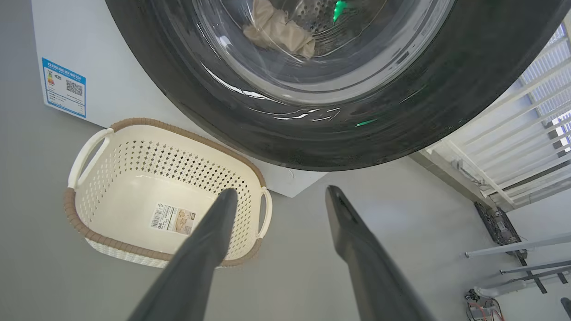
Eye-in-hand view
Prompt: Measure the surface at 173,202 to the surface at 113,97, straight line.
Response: Around 23 cm.

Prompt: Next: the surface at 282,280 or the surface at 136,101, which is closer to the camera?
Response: The surface at 136,101 is nearer.

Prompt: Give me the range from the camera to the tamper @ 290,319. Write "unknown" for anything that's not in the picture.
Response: unknown

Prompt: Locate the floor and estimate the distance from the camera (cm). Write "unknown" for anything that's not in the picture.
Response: 47,280, 32 cm

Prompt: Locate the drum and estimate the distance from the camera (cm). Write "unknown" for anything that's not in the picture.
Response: 325,11, 36 cm

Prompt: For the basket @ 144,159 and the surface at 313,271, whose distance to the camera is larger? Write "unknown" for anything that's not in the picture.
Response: That's the surface at 313,271.

